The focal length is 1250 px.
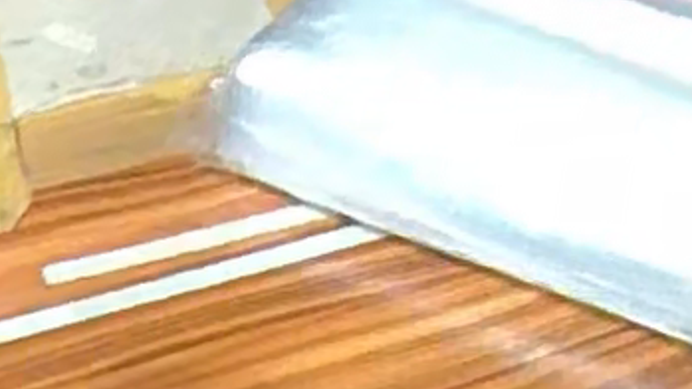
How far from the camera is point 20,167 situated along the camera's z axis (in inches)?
26.14

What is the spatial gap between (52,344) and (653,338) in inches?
10.94

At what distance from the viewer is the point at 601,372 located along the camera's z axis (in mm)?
558

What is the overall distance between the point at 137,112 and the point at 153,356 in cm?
15.6

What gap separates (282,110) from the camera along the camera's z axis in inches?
24.26

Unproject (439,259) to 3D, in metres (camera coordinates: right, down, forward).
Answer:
(0.045, 0.031, 0.603)

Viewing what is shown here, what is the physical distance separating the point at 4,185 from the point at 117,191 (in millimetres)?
63

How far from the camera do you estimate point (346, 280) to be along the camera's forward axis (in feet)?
1.99

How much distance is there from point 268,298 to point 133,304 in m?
0.07

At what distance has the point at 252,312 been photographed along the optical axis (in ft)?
1.96

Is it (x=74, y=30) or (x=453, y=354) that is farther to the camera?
(x=74, y=30)

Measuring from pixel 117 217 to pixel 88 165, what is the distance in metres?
0.04

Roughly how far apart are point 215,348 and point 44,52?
9.30 inches

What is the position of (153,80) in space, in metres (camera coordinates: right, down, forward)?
(-0.105, -0.062, 0.691)

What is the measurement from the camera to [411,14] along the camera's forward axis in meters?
0.59

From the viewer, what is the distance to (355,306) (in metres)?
0.59

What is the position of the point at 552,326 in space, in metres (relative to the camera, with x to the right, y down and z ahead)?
(0.095, 0.061, 0.576)

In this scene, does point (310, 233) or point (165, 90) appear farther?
point (165, 90)

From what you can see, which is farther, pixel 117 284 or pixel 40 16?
pixel 40 16

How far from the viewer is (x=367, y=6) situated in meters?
0.60

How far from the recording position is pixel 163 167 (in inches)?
25.25
